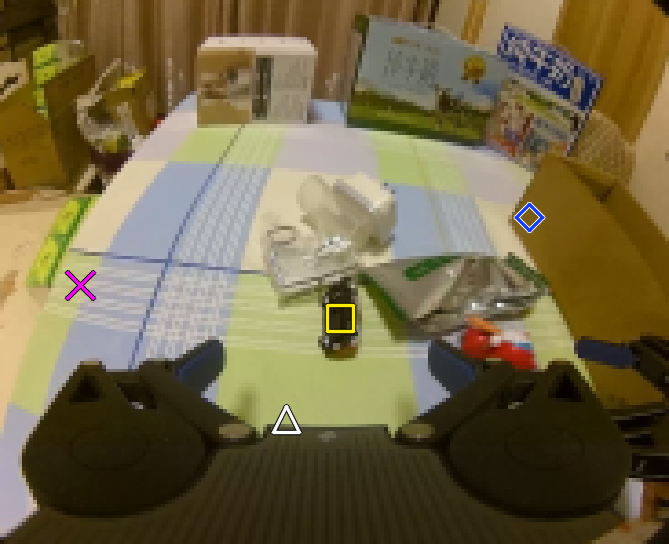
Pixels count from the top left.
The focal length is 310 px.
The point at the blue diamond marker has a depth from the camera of 0.351 meters.
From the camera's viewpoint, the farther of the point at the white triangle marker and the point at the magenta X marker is the point at the magenta X marker.
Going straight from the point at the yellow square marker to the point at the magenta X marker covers 0.245 meters.
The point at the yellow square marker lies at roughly 0.231 meters from the camera.
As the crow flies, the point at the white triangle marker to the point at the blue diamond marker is 0.376 meters.
